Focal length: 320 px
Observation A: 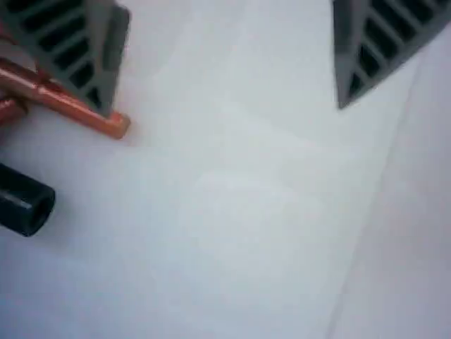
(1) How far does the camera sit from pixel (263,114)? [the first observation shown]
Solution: 238 millimetres
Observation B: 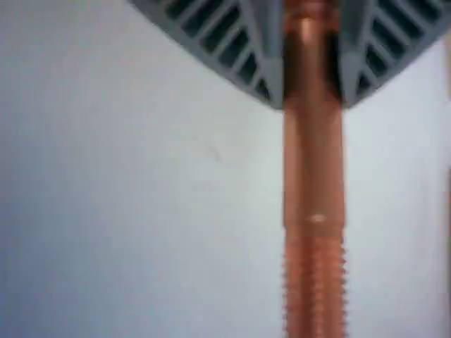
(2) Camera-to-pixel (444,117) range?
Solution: 125 millimetres
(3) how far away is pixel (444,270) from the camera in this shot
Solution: 136 millimetres
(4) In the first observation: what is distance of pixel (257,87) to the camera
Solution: 239 millimetres
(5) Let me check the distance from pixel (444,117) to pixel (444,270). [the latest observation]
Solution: 65 millimetres
